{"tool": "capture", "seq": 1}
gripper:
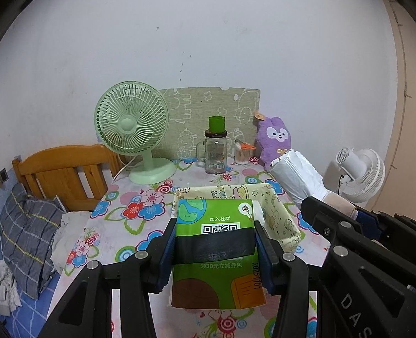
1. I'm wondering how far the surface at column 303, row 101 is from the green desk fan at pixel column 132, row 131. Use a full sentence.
Measured in 3D, the distance from the green desk fan at pixel column 132, row 131 to the surface at column 303, row 101 is 657 mm.
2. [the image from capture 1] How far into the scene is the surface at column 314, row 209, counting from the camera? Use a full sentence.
The distance between the lens and the surface at column 314, row 209 is 97 mm.
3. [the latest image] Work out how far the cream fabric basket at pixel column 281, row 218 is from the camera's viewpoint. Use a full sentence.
From where the picture was taken, the cream fabric basket at pixel column 281, row 218 is about 266 mm away.
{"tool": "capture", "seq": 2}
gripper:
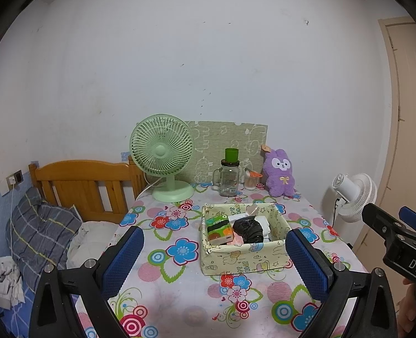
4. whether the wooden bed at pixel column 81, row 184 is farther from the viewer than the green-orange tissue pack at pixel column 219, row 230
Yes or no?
yes
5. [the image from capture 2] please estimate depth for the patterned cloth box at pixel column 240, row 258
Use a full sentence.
Along the camera's viewing axis, the patterned cloth box at pixel column 240, row 258 is 297 mm out.
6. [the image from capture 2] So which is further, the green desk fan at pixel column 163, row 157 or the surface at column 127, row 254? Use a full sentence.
Between the green desk fan at pixel column 163, row 157 and the surface at column 127, row 254, the more distant from the lens is the green desk fan at pixel column 163, row 157.
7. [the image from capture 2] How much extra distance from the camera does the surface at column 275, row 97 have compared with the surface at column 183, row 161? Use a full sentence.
The distance from the camera to the surface at column 275, row 97 minus the distance to the surface at column 183, row 161 comes out to 122 mm.
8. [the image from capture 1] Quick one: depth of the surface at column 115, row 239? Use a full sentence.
The surface at column 115, row 239 is at a depth of 321 mm.
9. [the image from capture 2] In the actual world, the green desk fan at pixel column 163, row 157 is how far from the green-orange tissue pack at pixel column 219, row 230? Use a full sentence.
Taking depth into account, the green desk fan at pixel column 163, row 157 and the green-orange tissue pack at pixel column 219, row 230 are 292 mm apart.
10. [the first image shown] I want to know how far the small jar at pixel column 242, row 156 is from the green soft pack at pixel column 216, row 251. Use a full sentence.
The straight-line distance between the small jar at pixel column 242, row 156 and the green soft pack at pixel column 216, row 251 is 553 mm.
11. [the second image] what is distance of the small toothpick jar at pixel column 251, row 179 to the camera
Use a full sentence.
The distance between the lens and the small toothpick jar at pixel column 251, row 179 is 714 mm.
